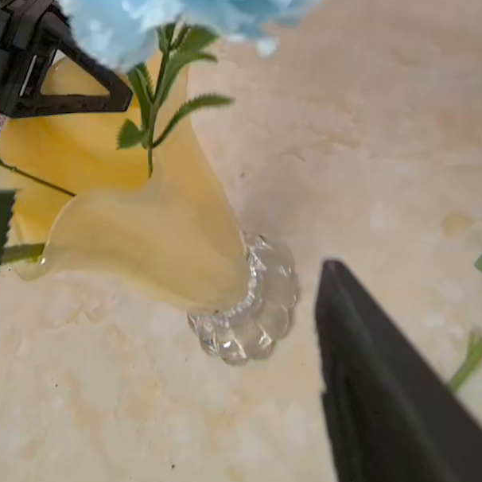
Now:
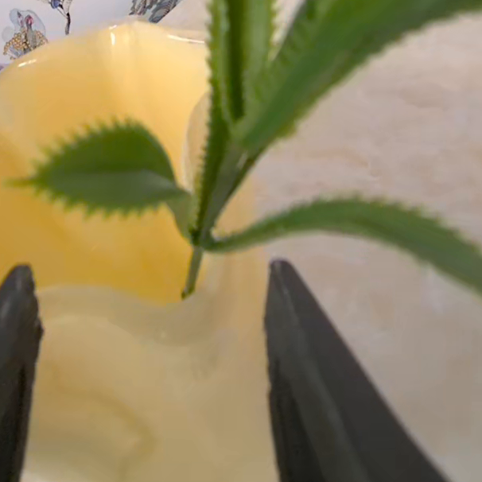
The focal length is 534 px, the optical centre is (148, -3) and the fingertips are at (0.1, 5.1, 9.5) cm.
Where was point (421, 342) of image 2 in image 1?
[358, 253]
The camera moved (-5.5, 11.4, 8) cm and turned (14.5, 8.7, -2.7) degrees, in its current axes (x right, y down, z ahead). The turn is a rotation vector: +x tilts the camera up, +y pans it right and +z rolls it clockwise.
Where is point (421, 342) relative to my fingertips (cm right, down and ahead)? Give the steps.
Match in image 1: (358, 253)
Lens distortion: small
Corrected for the turn = (358, 253) rotated by (-14.5, -8.7, 2.7) degrees = (280, 437)
Shift in x = 280 - 421 = -141 px
Pixels from centre = 280 - 148 = 132 px
Depth = (focal length · move right - pixels from centre · move ahead) / shift = (534 · (-5.5) - 132 · 8) / (-141) = (-2937 - 1056) / (-141) = -3993 / (-141) = 28.3 cm
Right of the camera ≈ 14.4 cm
Down from the camera ≈ 17.1 cm
From the fingertips = (right, down, depth) - fingertips = (14.4, 17.1, 28.3) - (0.1, 5.1, 9.5) = (14.3, 12.0, 18.8) cm
Between the fingers? no
